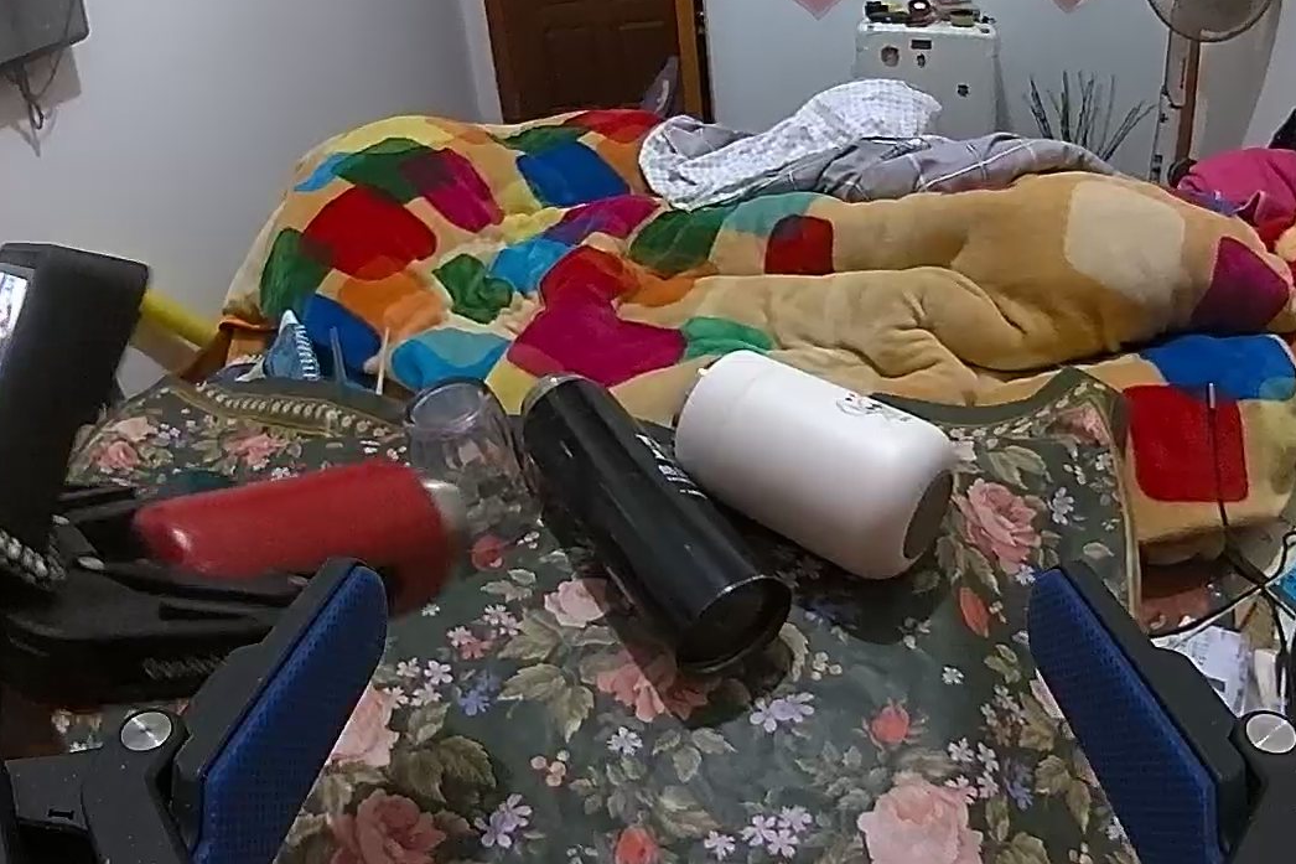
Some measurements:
Does the white flask located at (810, 460) miss out on being the more distant of it and the red cup from the lens?
No.
Reading the image from its right edge, does the black flask located at (649, 528) come later than the red cup?
No.
If a robot correctly reported which side of the red cup the white flask located at (810, 460) is on, what did it report, left or right?
Right.
